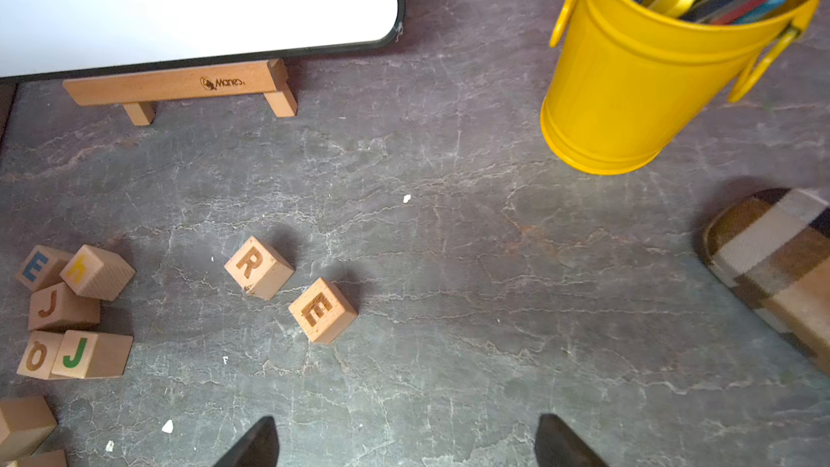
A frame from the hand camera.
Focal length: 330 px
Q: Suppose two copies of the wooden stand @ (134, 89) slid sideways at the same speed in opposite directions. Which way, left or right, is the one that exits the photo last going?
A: Right
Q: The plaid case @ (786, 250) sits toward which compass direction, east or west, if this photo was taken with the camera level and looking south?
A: West
